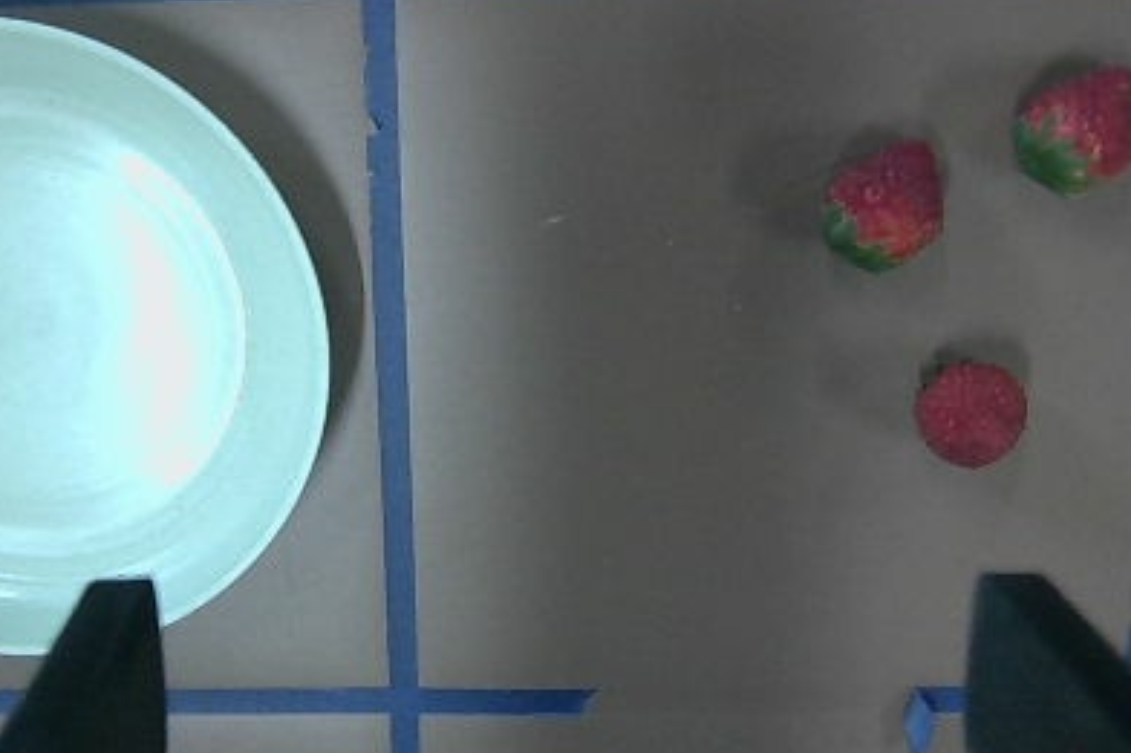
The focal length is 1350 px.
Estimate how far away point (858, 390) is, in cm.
41.4
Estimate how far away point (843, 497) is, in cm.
42.3
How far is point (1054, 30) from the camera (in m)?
0.383
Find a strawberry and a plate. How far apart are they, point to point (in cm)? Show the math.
Strawberry: at (1080, 125), depth ~ 36.3 cm
Plate: at (1, 318), depth ~ 41.6 cm
Offset in the image plane ~ 31.3 cm
Depth offset = 41.6 - 36.3 = 5.3 cm
Distance = sqrt(offset in the image plane**2 + depth offset**2) = sqrt(31.3**2 + 5.3**2) = 31.7 cm
